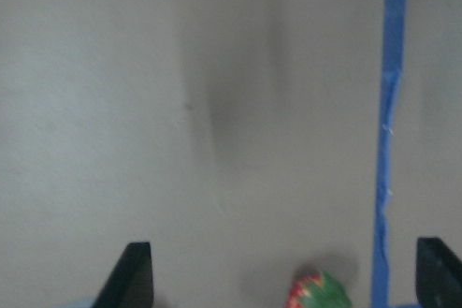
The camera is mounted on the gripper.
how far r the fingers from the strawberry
78 millimeters
